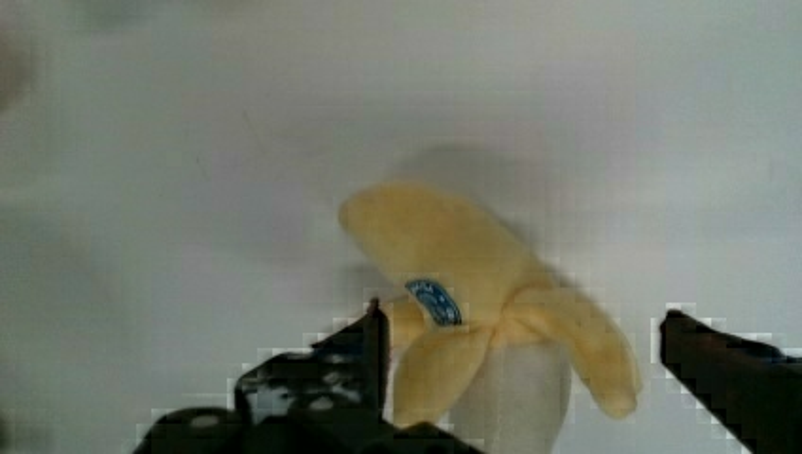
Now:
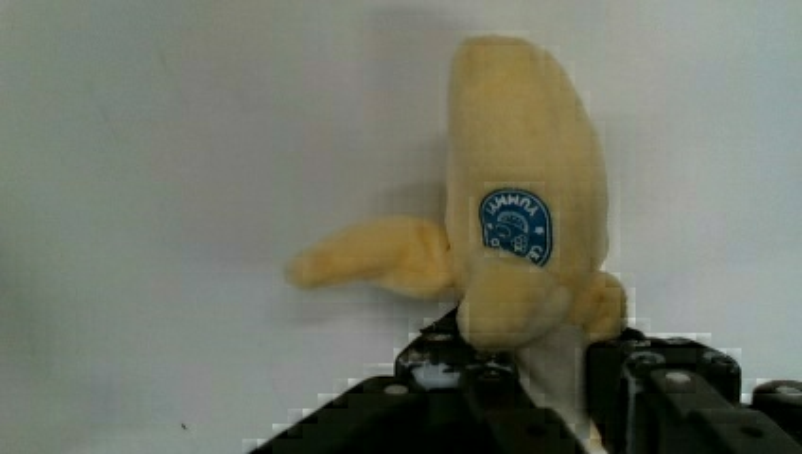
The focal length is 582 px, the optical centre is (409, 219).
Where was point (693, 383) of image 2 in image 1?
on the gripper
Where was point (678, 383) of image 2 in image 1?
on the gripper
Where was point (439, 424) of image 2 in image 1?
on the gripper
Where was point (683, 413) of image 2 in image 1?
on the gripper
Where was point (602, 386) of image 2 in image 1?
on the gripper
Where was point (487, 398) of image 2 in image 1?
on the gripper
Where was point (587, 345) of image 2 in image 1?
moved
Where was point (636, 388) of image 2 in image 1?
on the gripper
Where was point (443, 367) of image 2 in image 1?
on the gripper
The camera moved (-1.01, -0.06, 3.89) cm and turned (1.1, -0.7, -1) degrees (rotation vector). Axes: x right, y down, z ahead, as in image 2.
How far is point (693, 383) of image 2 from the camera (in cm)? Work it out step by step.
Match in image 1: it moves with the camera, so can't triangulate
Depth: about 11.2 cm
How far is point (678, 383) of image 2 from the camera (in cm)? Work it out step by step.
Match in image 1: it moves with the camera, so can't triangulate
Depth: about 11.4 cm
